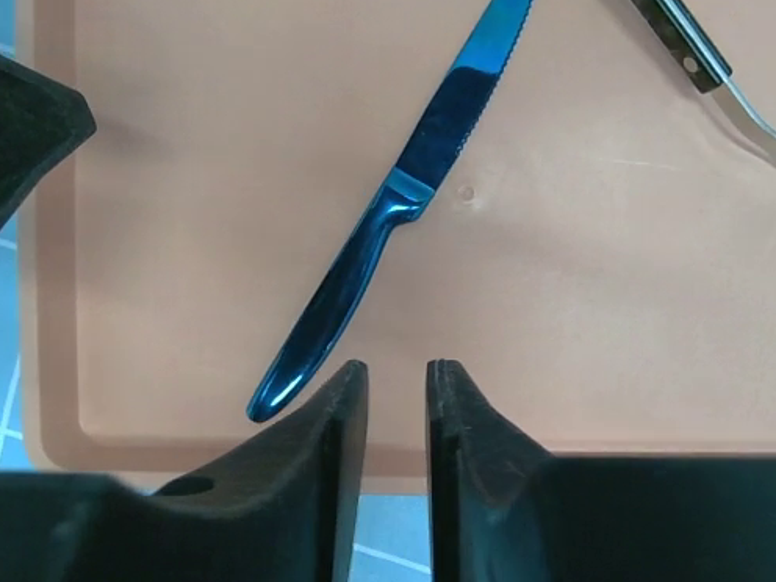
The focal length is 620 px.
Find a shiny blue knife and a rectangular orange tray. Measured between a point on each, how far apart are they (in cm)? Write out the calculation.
Shiny blue knife: pixel (448, 122), depth ≈ 23.9 cm
Rectangular orange tray: pixel (618, 268), depth ≈ 24.1 cm
Difference in the image plane ≈ 8.7 cm
Depth difference = 24.1 - 23.9 = 0.2 cm
Total distance = √(difference in the image plane² + depth difference²) = √(8.7² + 0.2²) = 8.7 cm
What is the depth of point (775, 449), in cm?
24.3
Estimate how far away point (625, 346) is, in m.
0.243
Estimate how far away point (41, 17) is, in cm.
22.7
